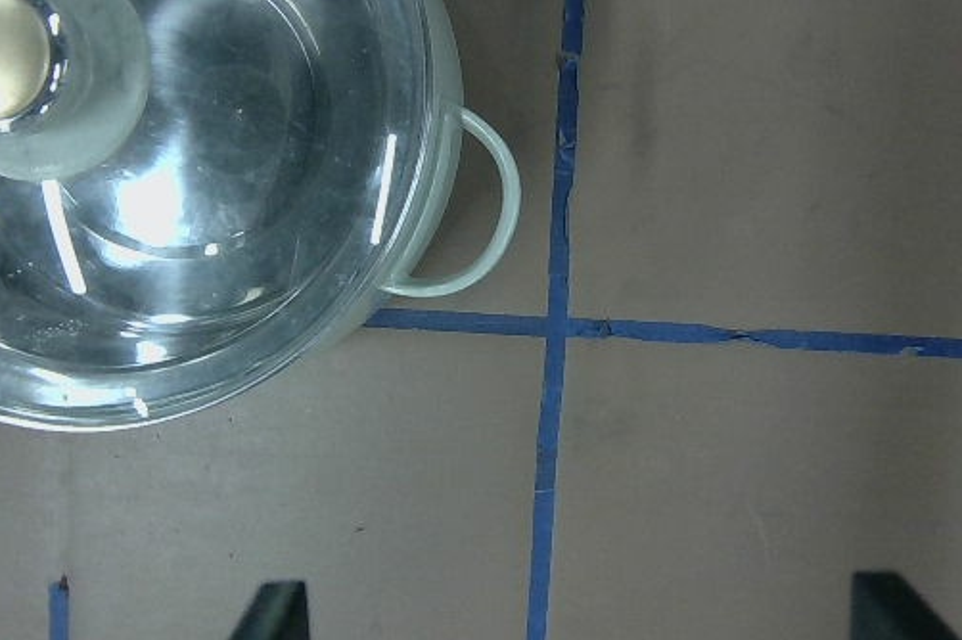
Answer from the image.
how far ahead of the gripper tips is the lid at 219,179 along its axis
23.4 centimetres.

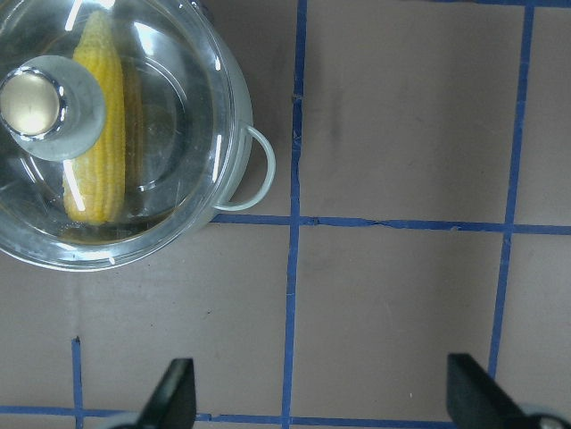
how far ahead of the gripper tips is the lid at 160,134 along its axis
26.1 centimetres.

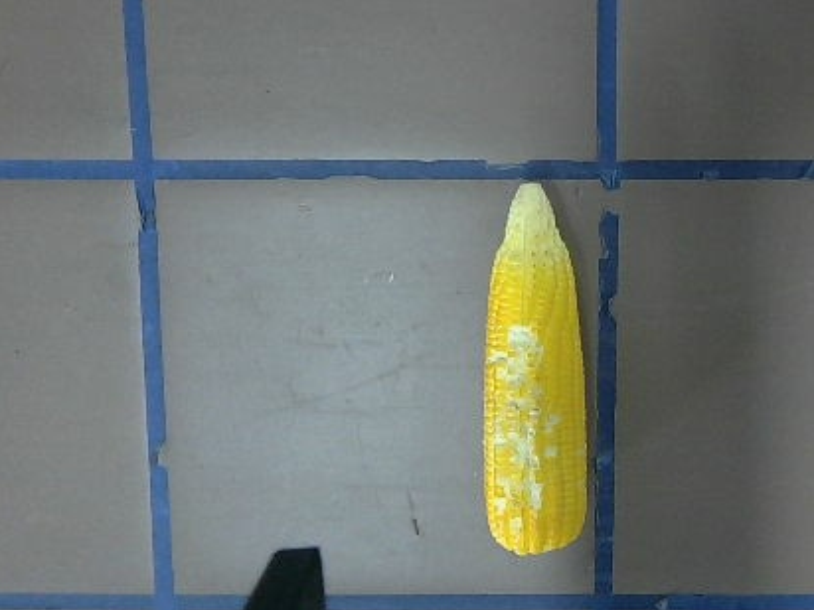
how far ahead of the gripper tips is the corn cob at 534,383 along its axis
28.0 centimetres.

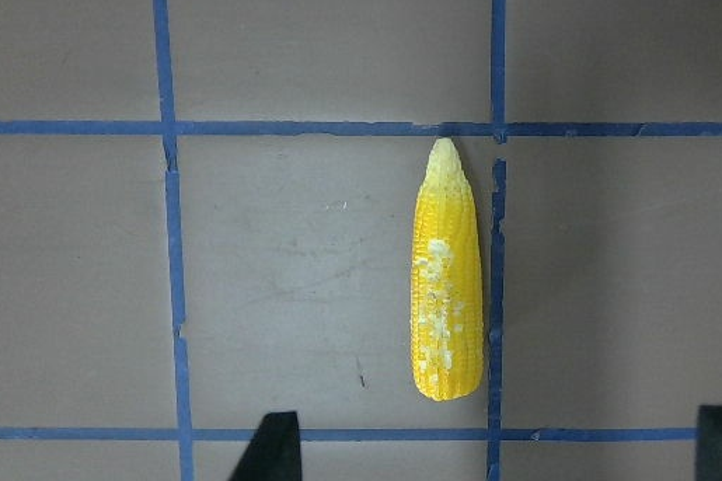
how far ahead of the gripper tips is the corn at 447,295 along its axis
28.3 centimetres.

